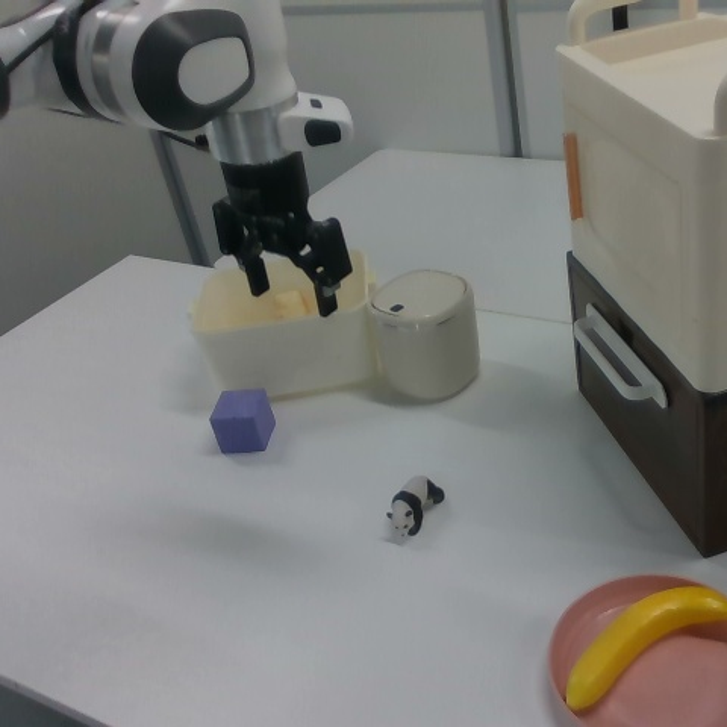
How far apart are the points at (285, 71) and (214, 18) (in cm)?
9.7
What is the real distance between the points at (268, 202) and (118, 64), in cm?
19.0
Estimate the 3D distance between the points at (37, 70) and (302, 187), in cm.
23.7
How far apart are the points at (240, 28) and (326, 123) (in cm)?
11.6
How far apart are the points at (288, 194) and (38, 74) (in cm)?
22.2
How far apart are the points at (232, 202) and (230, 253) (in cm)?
9.5
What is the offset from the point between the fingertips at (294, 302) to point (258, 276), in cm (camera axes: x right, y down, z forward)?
-3.9, -2.7, 0.8
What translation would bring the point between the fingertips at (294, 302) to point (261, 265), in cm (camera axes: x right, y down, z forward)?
-3.6, -3.8, 0.8
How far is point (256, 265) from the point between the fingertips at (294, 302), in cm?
5.5
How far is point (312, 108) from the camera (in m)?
0.82
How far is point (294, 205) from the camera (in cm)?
85.7
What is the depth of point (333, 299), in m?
0.91
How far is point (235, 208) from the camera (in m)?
0.86
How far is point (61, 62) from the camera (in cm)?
71.5
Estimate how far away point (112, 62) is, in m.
0.69
